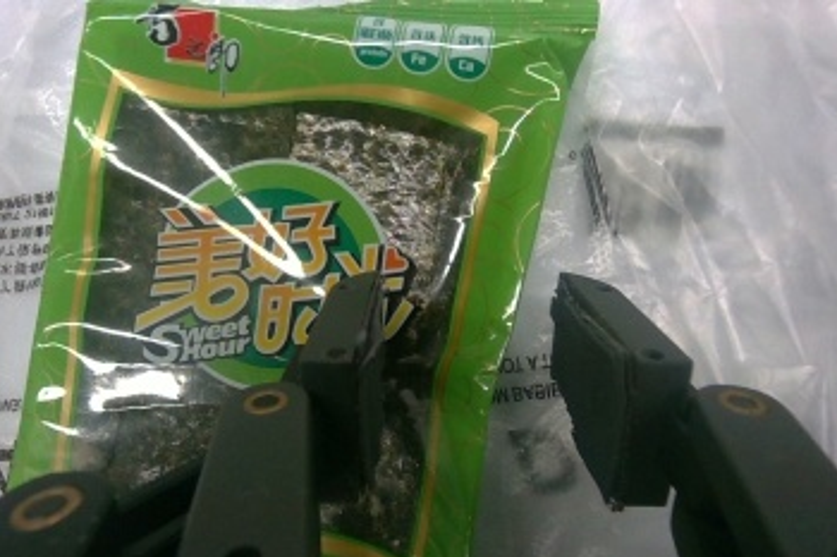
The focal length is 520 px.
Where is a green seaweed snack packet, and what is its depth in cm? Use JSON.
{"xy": [312, 147], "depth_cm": 11.0}
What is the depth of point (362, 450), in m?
0.072
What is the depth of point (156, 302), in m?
0.111
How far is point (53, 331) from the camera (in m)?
0.114
